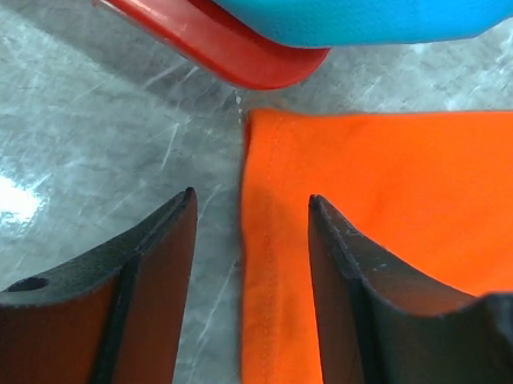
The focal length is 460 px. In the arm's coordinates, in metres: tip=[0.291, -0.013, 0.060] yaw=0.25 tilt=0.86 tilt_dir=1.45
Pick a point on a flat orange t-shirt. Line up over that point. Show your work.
Flat orange t-shirt: at (446, 205)
Going straight down, the gripper lands at: (212, 181)
Error right in the image ≈ 0.120 m
Error up in the image ≈ -0.017 m
Image right, in the arm's axes = (cos(yaw), sin(yaw)) = (cos(0.25), sin(0.25)) = (0.969, 0.247)
Image up, in the arm's axes = (-sin(yaw), cos(yaw)) = (-0.247, 0.969)
Move = error right × image right + error up × image up = 0.120 × (0.969, 0.247) + (-0.017) × (-0.247, 0.969) = (0.120, 0.013) m
Target = tip + move = (0.291, -0.013) + (0.120, 0.013) = (0.411, 0.000) m
Distance to move = √(0.120² + 0.013²) = 0.121 m
Already lined up (within 0.02 m)? 0.121 ≥ 0.02, so no
